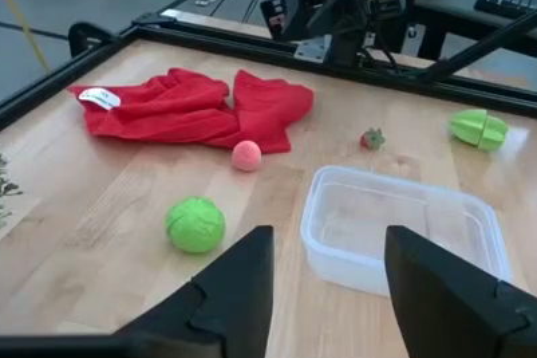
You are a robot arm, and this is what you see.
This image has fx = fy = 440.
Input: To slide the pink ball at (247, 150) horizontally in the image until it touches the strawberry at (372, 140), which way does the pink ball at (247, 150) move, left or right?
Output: Right.
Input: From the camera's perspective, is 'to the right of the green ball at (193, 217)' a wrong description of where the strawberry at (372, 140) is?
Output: No.
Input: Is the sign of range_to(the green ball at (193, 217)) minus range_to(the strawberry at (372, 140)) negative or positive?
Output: Negative.
